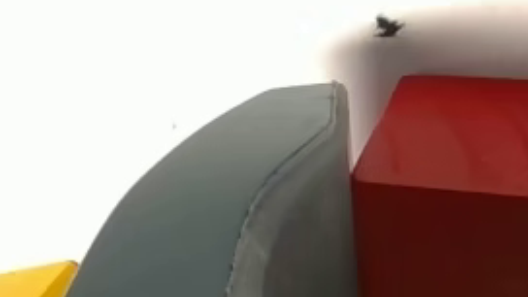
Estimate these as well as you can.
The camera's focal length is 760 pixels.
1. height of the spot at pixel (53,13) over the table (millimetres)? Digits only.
0
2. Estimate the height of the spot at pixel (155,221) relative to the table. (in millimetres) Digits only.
74
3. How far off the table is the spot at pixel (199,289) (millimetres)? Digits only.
84
